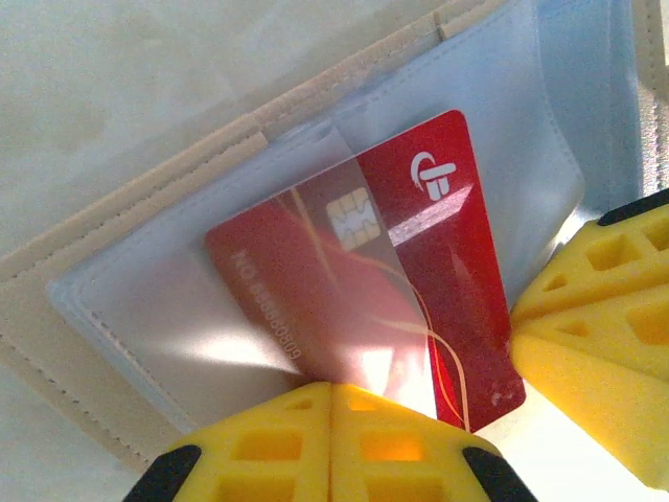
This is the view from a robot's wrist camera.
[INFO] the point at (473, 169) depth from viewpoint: 8.3 centimetres
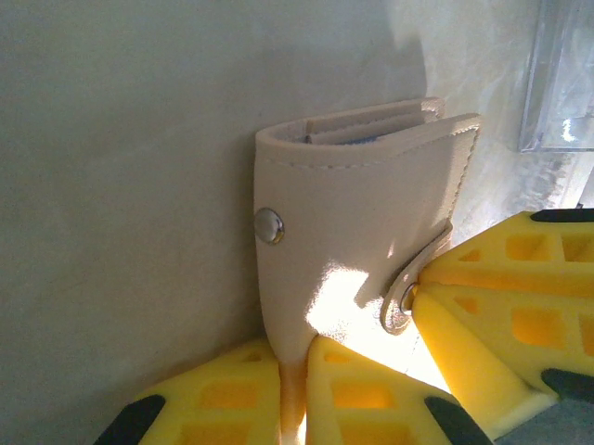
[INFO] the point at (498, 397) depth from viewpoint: 8.0 centimetres
